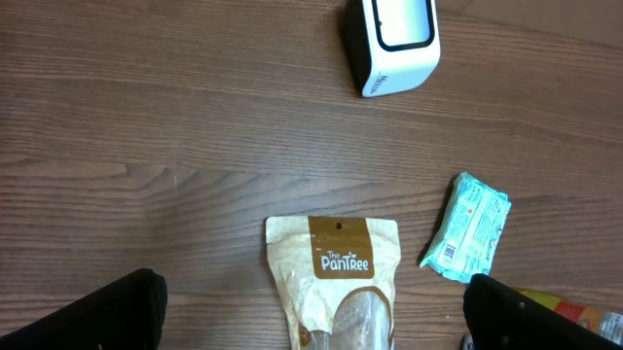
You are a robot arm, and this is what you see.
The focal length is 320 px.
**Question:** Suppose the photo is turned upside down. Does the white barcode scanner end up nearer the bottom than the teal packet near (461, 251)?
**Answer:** Yes

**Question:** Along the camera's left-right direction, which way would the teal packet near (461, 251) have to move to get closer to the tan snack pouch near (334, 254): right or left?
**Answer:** Left

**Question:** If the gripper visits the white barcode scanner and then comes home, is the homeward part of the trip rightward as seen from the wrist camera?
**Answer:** No

